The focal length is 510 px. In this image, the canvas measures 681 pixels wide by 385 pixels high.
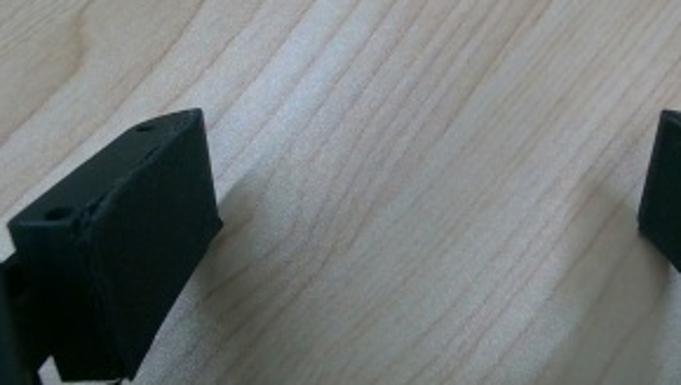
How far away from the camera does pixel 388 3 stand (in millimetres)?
118

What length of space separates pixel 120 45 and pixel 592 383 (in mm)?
122

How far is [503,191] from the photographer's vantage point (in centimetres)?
10.3

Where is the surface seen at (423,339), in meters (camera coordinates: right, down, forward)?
(0.016, 0.027, 0.096)

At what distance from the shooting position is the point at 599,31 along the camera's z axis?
4.39 inches

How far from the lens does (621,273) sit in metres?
0.095

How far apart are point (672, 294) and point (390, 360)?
56mm

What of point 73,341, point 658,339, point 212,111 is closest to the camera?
point 73,341

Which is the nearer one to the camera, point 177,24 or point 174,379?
point 174,379

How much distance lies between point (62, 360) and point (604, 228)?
9.4 centimetres

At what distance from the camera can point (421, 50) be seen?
11.4cm

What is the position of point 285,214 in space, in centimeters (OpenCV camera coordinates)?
(-1.1, 0.4, 10.5)

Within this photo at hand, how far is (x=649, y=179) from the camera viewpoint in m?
0.086

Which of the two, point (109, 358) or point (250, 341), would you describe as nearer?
point (109, 358)

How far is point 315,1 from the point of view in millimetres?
120

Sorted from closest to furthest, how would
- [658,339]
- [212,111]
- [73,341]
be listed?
[73,341] → [658,339] → [212,111]

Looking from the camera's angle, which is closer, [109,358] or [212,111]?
[109,358]

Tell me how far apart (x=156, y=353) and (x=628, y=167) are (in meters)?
0.100

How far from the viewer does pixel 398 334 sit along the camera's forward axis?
0.096 meters

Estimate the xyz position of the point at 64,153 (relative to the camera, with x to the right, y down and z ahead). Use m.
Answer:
(-0.058, -0.008, 0.114)

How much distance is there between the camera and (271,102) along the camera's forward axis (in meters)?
0.113

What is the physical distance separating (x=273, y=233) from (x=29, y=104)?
0.063 m
